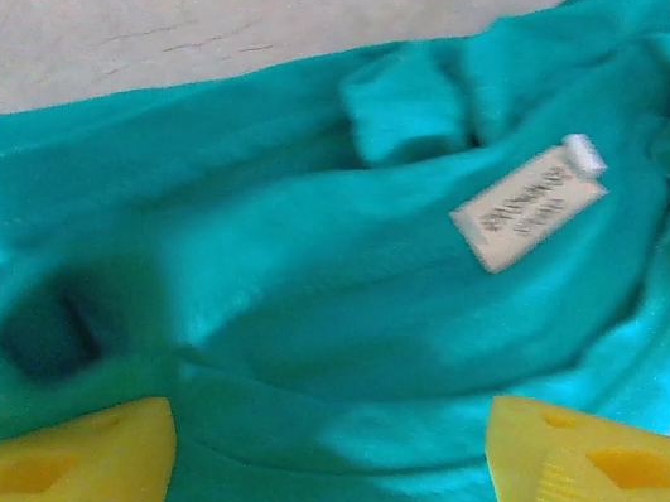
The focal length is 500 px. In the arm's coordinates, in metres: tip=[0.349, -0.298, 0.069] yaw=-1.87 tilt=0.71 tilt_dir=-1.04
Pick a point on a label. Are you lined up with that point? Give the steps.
Label: at (529, 202)
Where the gripper would land if it went straight down: (316, 415)
Gap right in the image ≈ 0.051 m
Gap up in the image ≈ 0.044 m
Image right, in the arm's axes = (cos(yaw), sin(yaw)) = (cos(-1.87), sin(-1.87)) = (-0.295, -0.956)
Image up, in the arm's axes = (-sin(yaw), cos(yaw)) = (0.956, -0.295)
Move = gap right × image right + gap up × image up = 0.051 × (-0.295, -0.956) + 0.044 × (0.956, -0.295) = (0.027, -0.062) m
New position = tip + move = (0.349, -0.298) + (0.027, -0.062) = (0.376, -0.360) m
Length of the move = √(0.027² + (-0.062)²) = 0.068 m
Lined up (within 0.02 m)? 0.068 ≥ 0.02, so no
